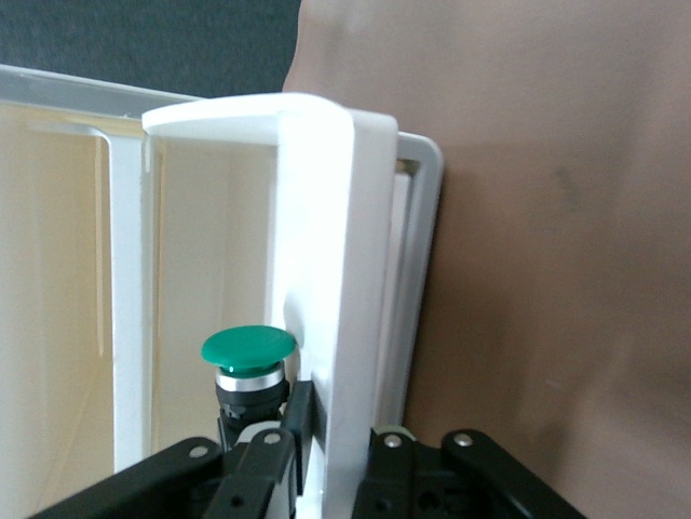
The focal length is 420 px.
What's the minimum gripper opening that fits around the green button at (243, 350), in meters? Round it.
Probably around 0.03 m.
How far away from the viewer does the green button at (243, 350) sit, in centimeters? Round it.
16 cm or so.
